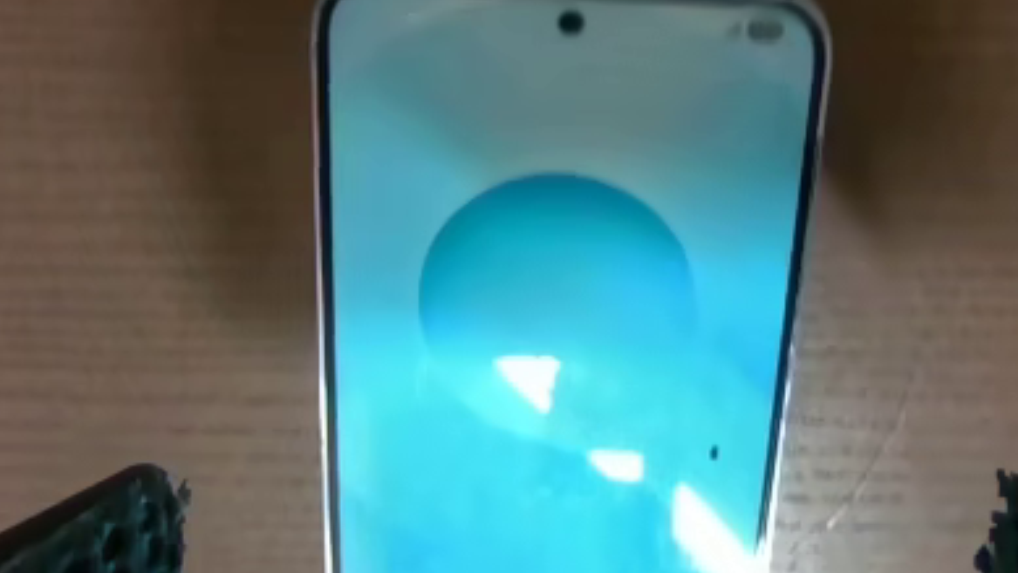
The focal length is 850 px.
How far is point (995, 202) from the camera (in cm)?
12.7
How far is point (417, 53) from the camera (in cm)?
11.3
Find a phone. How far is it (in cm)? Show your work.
Pixel: (566, 113)
Edge pixels: (323, 328), (789, 328)
Size in the image = 789 - 323 = 466 px
True size: about 6.7 cm
Distance from the camera = focal length * true size / size in the image = 850 * 6.7 / 466 = 12.2 cm
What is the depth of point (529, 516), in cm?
12.9
